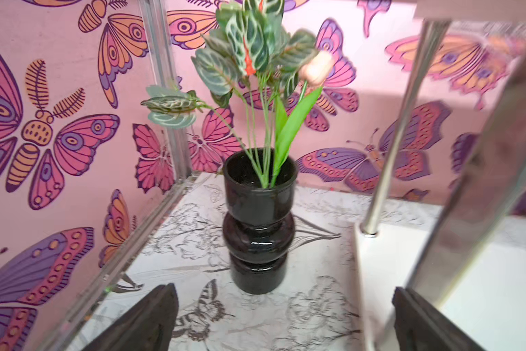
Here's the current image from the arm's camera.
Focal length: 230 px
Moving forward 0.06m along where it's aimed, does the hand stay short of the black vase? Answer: yep
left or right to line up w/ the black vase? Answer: left
